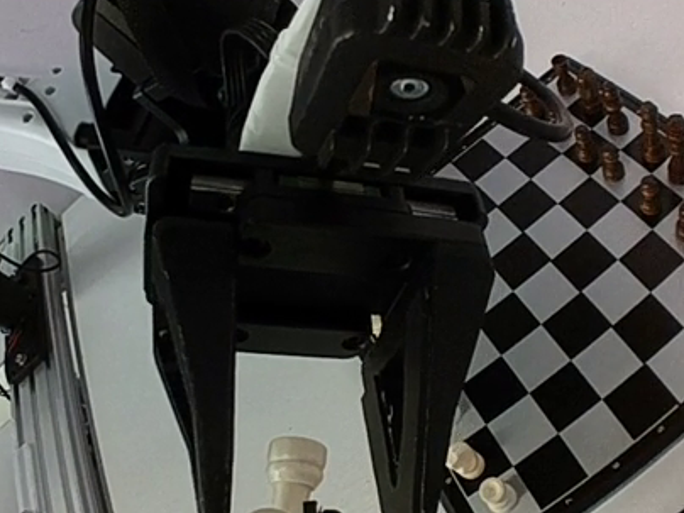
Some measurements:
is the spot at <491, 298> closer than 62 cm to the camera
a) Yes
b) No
a
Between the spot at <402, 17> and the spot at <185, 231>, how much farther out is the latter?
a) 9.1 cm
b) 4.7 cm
b
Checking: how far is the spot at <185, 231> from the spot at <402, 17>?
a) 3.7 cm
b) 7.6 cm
b
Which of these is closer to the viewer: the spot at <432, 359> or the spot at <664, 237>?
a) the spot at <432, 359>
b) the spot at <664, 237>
a
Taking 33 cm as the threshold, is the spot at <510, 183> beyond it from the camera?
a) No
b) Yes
b
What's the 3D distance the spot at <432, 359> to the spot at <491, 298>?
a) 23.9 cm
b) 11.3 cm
a
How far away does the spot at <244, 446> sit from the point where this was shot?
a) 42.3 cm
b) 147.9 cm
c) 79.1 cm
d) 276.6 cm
a
